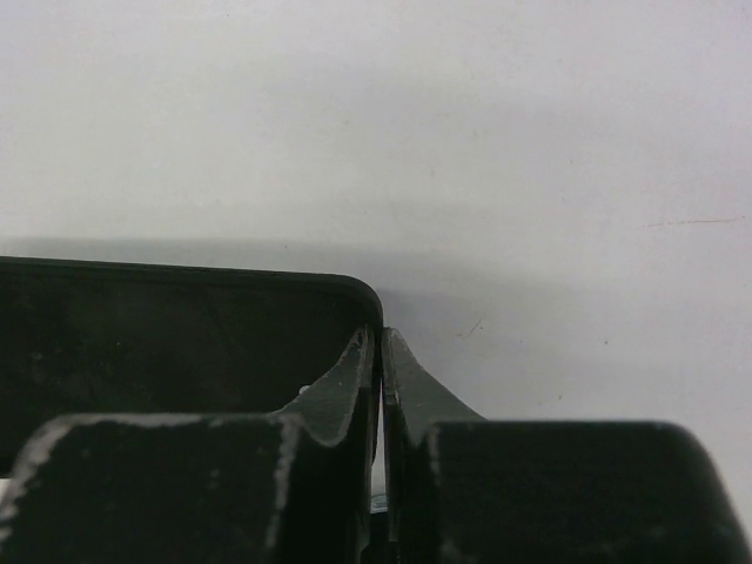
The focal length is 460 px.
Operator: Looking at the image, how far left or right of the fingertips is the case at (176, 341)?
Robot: Left 7.5 centimeters
